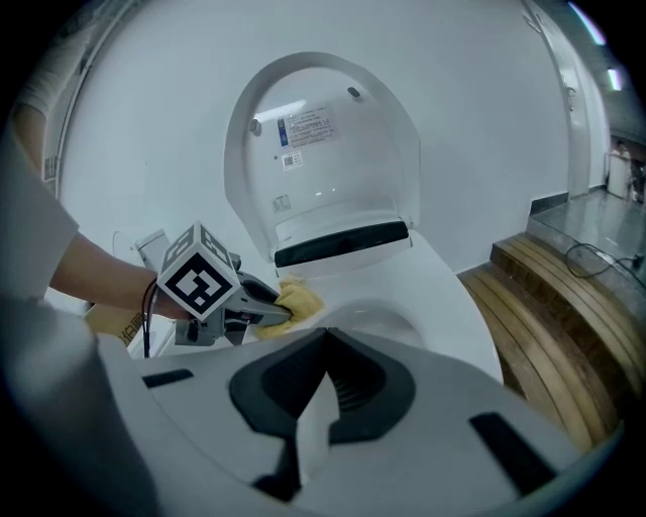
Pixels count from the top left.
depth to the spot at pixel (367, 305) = 263mm
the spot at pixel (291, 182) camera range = 341mm
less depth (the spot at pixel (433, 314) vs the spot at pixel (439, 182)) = The spot at pixel (433, 314)
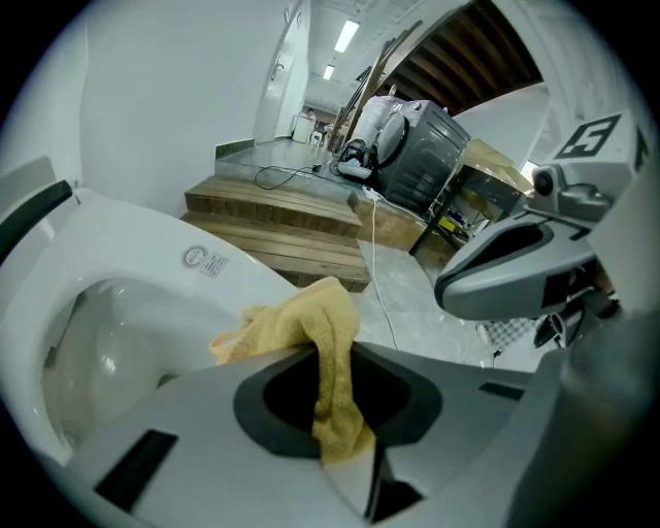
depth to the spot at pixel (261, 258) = 605mm
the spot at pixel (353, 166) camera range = 1182mm
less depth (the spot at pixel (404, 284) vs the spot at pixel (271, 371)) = The spot at pixel (271, 371)
